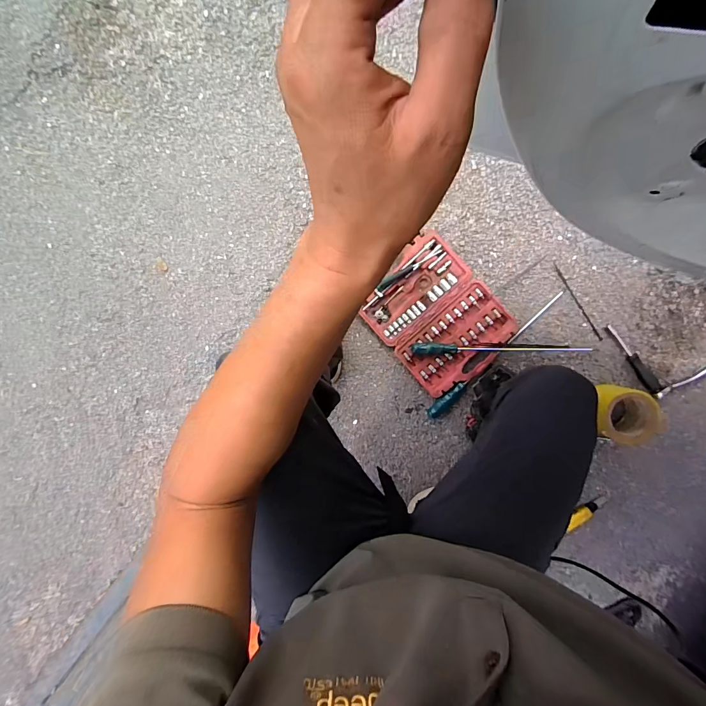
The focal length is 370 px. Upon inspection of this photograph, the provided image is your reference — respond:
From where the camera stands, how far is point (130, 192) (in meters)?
0.951

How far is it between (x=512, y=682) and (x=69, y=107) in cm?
134.5

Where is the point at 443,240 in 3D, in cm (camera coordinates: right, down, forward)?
(20.2, -25.1, 83.7)

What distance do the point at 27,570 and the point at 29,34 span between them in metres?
1.396

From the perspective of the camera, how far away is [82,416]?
1001 millimetres

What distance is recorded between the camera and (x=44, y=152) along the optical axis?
954 mm

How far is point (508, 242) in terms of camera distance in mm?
857

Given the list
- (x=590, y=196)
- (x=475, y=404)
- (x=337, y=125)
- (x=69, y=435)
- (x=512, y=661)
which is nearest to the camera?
(x=337, y=125)

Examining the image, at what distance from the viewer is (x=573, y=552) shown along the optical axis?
0.878 metres

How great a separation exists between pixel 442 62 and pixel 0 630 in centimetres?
159.0

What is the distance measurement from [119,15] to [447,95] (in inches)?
48.07

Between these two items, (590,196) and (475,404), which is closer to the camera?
(590,196)

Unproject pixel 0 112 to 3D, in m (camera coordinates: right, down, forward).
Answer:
(-0.905, -0.618, 0.962)

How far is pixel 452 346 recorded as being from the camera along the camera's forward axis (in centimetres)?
83.7

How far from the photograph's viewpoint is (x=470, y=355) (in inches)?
33.90

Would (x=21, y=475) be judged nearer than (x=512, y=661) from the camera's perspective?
No

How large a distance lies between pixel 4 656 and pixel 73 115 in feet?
4.798

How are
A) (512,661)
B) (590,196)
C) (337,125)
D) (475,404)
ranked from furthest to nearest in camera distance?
(475,404), (590,196), (512,661), (337,125)

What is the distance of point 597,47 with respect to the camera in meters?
0.174

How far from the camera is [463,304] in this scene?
85.1cm

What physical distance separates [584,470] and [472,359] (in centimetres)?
31.8

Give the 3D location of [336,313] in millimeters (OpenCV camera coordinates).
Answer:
(-9, -22, 210)

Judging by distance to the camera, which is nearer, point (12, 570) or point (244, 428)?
point (244, 428)
